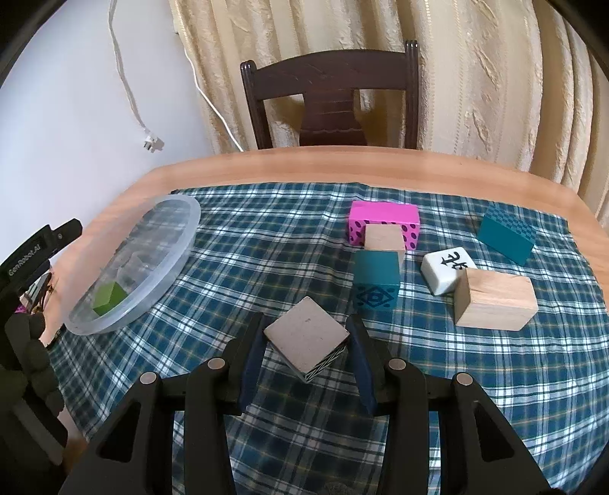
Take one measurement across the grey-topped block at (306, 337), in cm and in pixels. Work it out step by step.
Real size ≈ 2.9 cm
Edge pixels: (284, 357), (331, 316)
Size in pixels = √((331 - 284)² + (357 - 316)²) = 62 px
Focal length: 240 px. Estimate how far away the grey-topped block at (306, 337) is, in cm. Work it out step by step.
Depth = focal length × real size / size in pixels = 240 × 2.9 / 62 = 11.2 cm
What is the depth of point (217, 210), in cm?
28.6
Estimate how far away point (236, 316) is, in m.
0.166
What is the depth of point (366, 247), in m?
0.157
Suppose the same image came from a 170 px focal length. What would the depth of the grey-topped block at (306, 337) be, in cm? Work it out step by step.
Depth = focal length × real size / size in pixels = 170 × 2.9 / 62 = 8.0 cm
